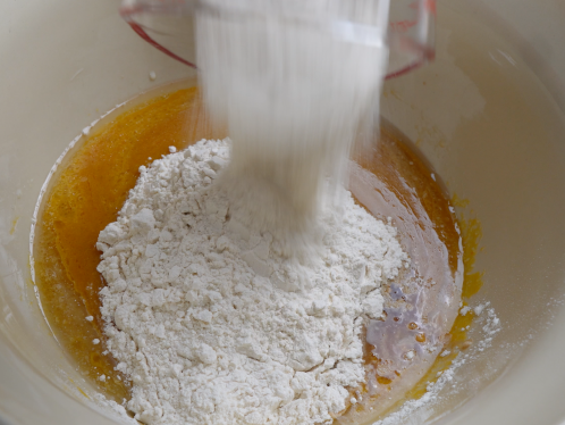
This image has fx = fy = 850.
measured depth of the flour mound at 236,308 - 318 mm
